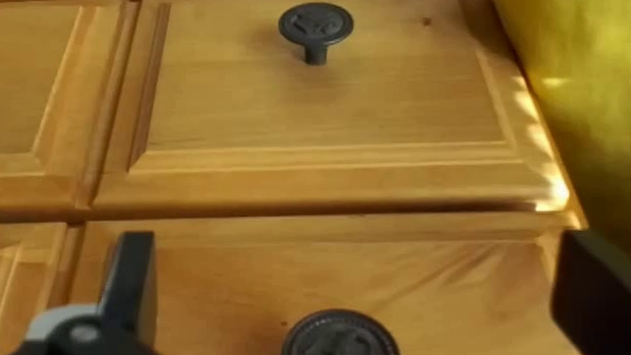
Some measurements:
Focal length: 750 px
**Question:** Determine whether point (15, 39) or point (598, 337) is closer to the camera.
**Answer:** point (598, 337)

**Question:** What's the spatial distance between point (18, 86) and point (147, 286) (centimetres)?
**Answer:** 21.9

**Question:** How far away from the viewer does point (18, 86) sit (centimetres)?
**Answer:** 31.8

